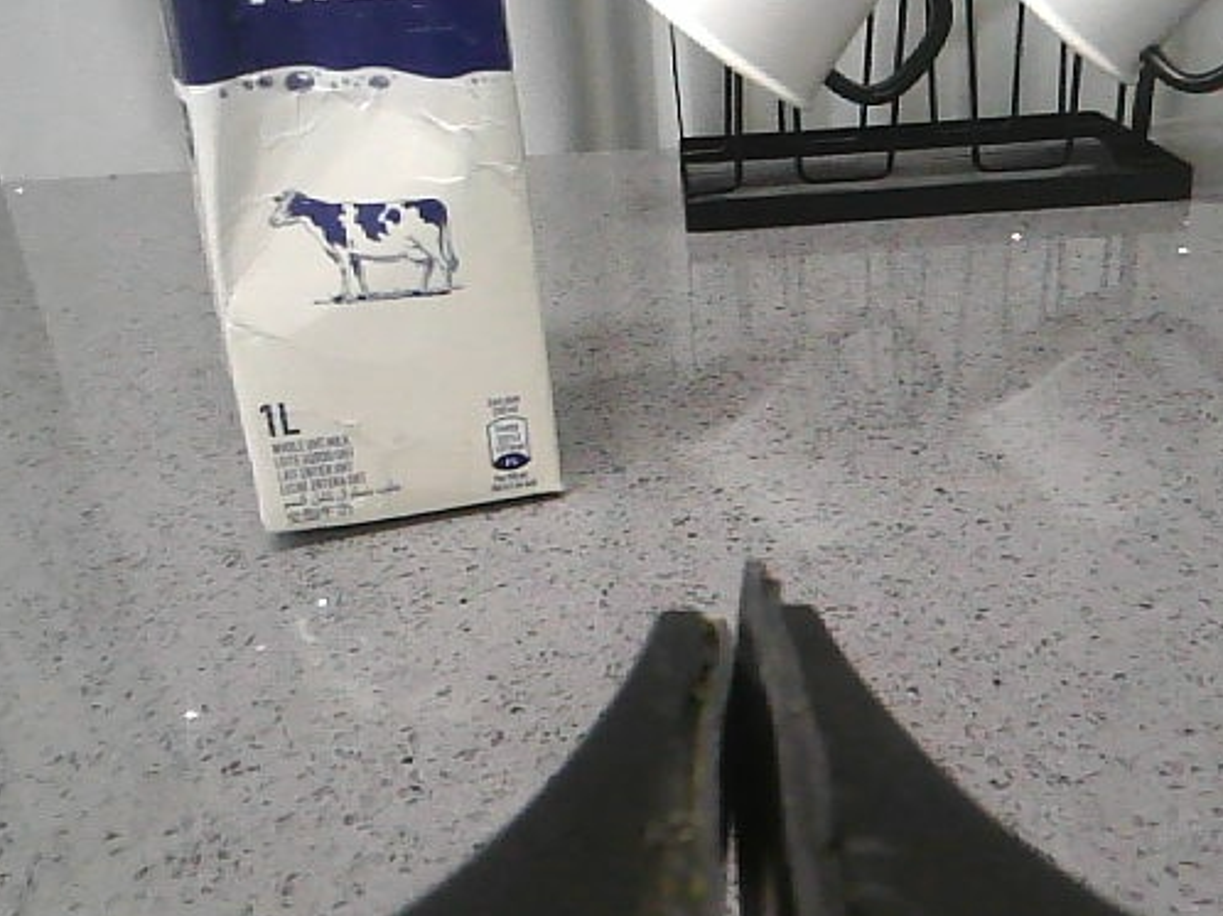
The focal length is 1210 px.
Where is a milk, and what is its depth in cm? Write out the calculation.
Location: (337, 3)
Edge pixels: (200, 208), (522, 166)
Size in pixels = sqrt((522 - 200)^2 + (208 - 166)^2) = 325 px
Physical size: about 7.0 cm
Depth = focal length * physical size / size in pixels = 1210 * 7.0 / 325 = 26.1 cm
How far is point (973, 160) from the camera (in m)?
0.597
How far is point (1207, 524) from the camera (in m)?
0.294
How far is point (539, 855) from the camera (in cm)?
6.7
